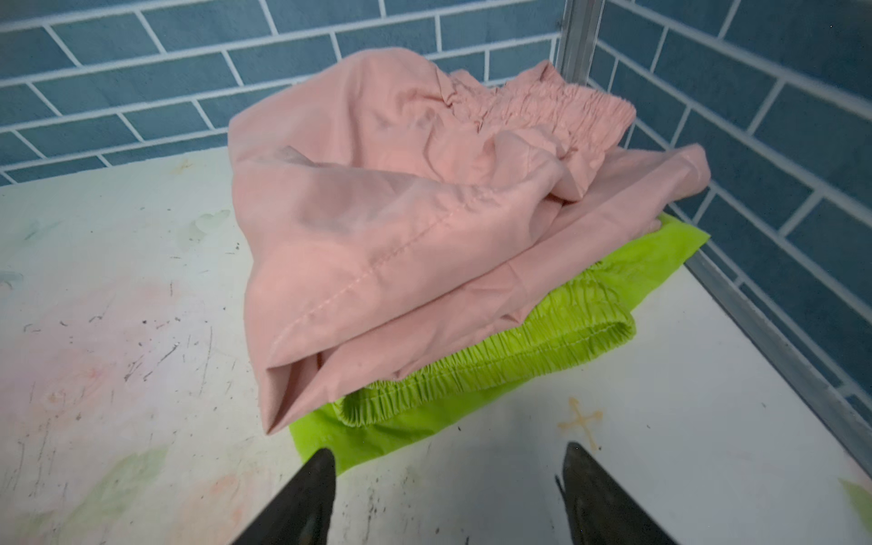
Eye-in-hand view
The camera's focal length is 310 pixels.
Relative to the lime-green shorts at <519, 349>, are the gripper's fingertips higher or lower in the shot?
lower
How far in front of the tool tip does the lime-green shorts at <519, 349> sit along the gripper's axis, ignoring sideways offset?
about 83mm
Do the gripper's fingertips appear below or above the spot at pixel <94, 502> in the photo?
above
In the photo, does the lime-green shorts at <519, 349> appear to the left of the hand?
nope
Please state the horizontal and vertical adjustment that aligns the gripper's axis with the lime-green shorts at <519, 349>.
right by 47mm; down by 26mm
